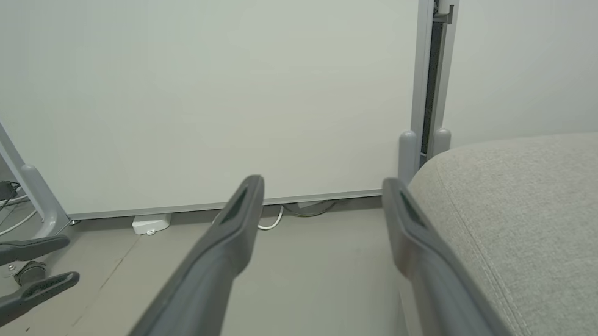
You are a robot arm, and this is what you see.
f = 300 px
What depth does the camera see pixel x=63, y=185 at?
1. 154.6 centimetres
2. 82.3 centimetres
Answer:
2.
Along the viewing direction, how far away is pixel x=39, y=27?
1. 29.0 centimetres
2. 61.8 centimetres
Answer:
2.
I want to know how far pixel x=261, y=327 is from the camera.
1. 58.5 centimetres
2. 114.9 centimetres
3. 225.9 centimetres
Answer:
1.
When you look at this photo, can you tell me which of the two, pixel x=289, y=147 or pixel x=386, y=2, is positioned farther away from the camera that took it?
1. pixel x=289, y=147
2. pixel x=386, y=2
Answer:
1.
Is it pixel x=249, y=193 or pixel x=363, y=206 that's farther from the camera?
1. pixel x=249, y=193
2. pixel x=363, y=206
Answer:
2.
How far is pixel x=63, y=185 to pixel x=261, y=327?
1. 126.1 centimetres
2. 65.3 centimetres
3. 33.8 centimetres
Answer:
2.
